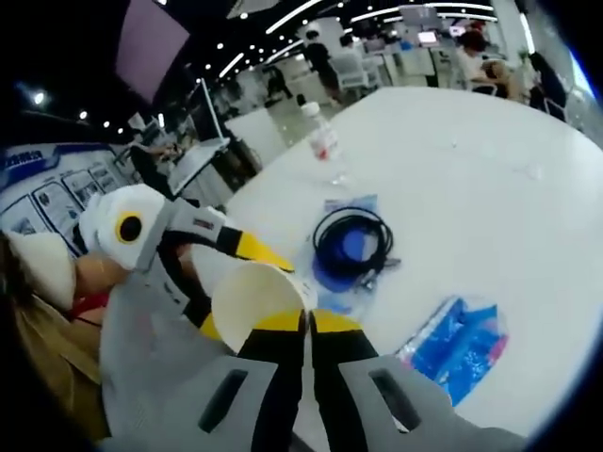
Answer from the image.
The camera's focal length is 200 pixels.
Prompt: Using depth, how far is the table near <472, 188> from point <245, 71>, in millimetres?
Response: About 5185 mm.

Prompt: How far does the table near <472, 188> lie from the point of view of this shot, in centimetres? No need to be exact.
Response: About 26 cm.

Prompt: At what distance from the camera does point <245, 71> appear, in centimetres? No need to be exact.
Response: About 361 cm.

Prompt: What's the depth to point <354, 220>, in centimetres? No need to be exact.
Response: About 31 cm.

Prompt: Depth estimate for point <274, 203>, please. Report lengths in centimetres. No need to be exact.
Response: About 46 cm.

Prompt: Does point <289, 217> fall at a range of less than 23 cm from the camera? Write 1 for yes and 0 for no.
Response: 0

